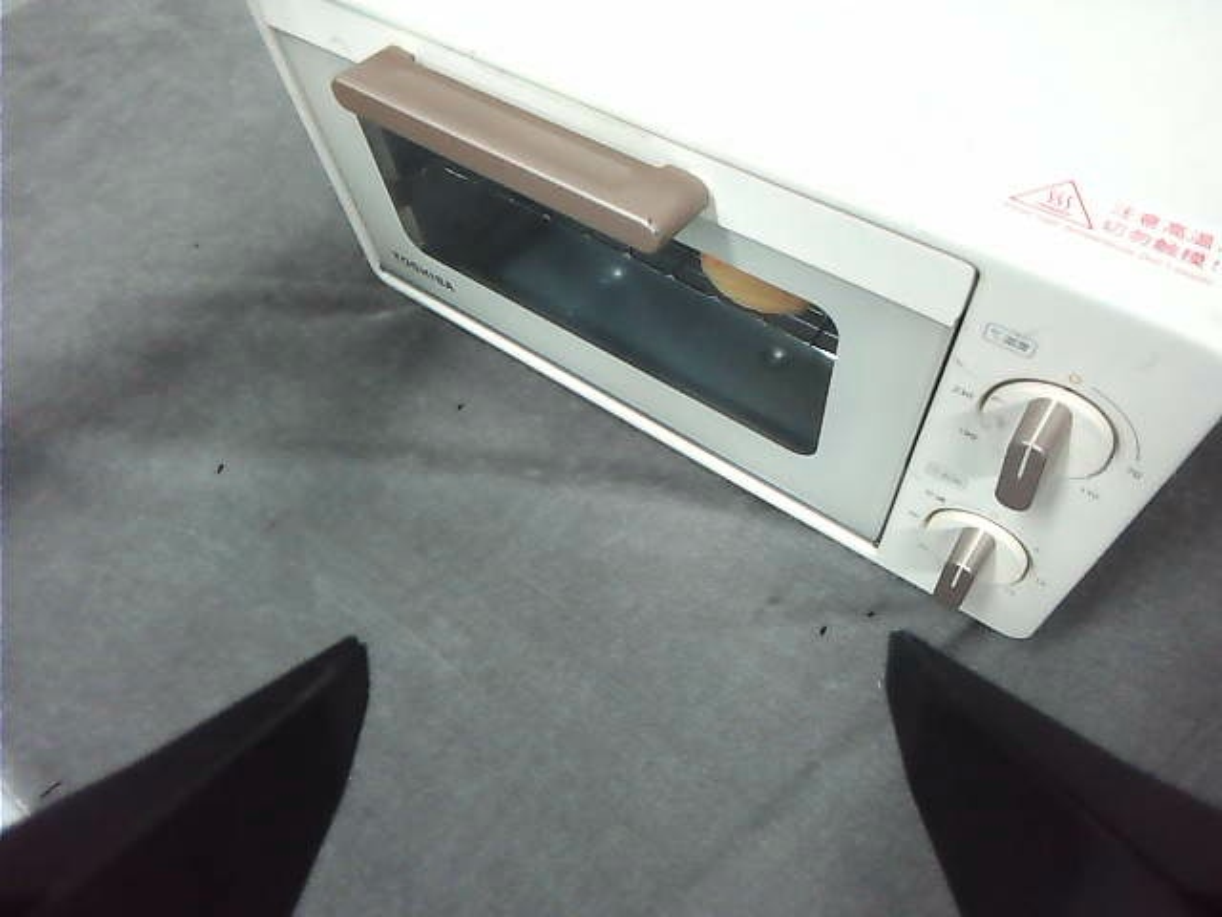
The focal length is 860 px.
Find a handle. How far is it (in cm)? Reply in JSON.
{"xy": [638, 201], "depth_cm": 24.9}
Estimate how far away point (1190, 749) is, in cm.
33.9
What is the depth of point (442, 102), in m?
0.285
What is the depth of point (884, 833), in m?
0.331
